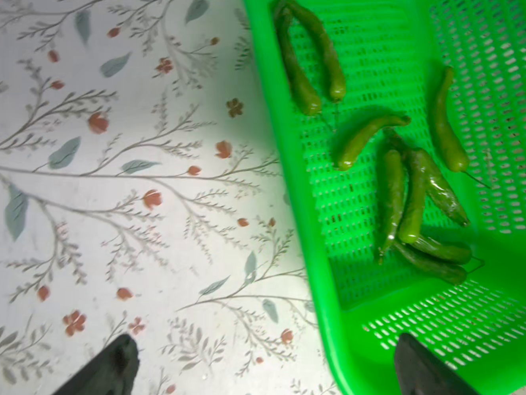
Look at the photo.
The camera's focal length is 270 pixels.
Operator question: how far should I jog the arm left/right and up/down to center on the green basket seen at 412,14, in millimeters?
171 to the right, 123 up
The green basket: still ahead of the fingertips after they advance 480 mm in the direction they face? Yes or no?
no
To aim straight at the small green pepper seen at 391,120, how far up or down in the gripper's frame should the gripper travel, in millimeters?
30 up
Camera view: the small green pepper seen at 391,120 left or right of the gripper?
right
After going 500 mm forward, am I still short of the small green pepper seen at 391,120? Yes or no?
no
